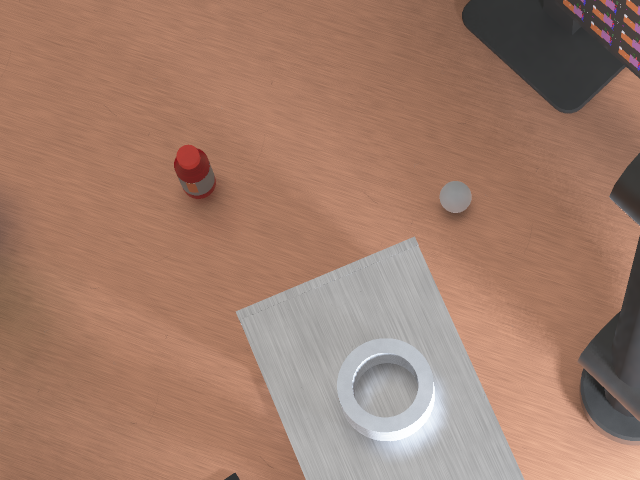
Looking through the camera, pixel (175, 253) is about 2.7 metres away.
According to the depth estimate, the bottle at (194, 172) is 2.6 metres from the camera.
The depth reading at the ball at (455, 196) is 2.6 metres.
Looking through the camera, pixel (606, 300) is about 2.6 metres away.
